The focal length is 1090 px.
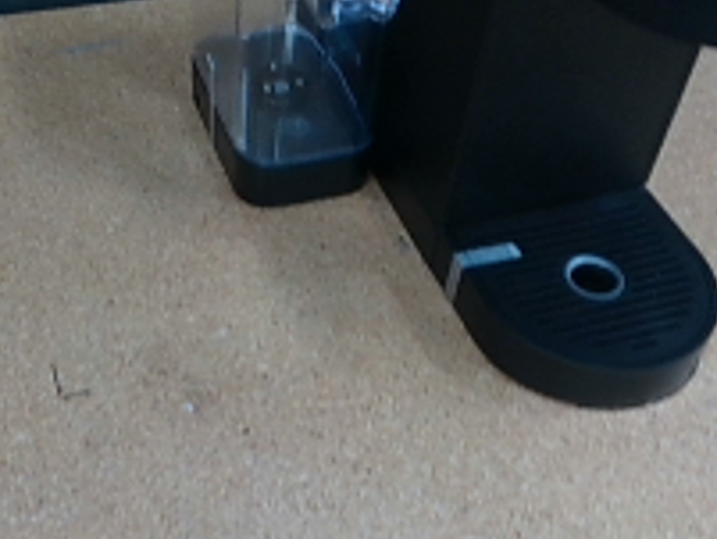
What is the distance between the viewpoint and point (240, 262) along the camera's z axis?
1.823 ft

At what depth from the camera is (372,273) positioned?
1.841 feet

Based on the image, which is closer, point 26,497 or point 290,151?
point 26,497

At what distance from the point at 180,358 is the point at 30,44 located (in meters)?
0.27

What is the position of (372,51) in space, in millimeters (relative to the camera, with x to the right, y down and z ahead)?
(7, -107, 547)

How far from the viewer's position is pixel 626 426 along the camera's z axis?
50.9 centimetres

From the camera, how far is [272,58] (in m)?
0.52

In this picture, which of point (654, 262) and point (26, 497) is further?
point (654, 262)

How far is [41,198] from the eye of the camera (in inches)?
22.54

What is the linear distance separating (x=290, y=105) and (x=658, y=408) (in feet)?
0.75

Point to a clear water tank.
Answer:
[315, 33]

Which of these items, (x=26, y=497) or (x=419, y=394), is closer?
(x=26, y=497)

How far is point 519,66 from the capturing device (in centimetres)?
48.6

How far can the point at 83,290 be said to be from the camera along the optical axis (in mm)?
530

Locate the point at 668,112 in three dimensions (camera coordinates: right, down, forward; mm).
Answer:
(150, -76, 545)

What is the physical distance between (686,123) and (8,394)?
16.93 inches

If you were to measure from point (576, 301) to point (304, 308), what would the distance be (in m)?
0.13

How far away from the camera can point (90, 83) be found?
0.64 meters
